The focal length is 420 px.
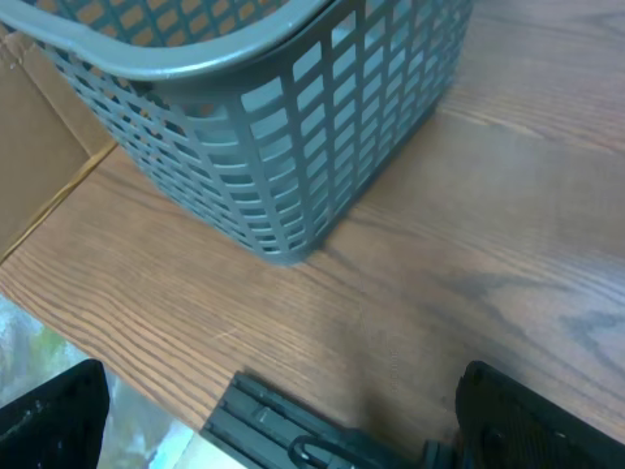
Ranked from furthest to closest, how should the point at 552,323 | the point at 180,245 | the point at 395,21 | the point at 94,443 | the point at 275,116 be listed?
1. the point at 180,245
2. the point at 552,323
3. the point at 395,21
4. the point at 275,116
5. the point at 94,443

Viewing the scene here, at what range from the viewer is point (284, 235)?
36.8cm

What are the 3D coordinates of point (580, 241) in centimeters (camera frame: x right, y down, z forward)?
(25.3, 0.7, 42.0)

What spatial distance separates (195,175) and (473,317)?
27.2 centimetres

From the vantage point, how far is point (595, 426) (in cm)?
33.3

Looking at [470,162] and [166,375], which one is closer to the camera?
[166,375]

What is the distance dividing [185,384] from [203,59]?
31.0cm

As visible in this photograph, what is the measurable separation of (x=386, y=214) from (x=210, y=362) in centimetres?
23.8

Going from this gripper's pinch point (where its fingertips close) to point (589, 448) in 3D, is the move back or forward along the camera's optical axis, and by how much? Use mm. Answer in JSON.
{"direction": "back", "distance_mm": 34}

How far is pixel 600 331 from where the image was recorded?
371mm

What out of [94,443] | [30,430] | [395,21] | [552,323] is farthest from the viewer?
[552,323]

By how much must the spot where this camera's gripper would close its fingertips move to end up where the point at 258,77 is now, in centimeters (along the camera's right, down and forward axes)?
(-1.9, -11.3, 11.7)

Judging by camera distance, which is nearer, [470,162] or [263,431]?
[263,431]

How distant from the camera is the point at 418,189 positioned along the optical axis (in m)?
0.477

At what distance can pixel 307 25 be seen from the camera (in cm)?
19.6

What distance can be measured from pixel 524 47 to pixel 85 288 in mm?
639

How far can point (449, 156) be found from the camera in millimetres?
497

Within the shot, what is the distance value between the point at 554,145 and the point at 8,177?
0.631 metres

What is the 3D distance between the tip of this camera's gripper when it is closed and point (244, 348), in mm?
322

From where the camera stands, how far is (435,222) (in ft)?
1.482

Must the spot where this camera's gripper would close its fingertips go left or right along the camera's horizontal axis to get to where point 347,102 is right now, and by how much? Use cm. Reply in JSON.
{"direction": "right", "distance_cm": 3.2}

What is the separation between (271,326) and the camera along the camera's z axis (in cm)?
41.1

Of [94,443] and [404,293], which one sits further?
[404,293]

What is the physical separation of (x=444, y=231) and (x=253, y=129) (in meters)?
0.266

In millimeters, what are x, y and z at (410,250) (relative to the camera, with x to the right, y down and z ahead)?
(98, 16, 437)

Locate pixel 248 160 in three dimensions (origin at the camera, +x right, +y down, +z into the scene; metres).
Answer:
(-0.042, -0.047, 0.268)

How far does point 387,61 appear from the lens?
32.1cm
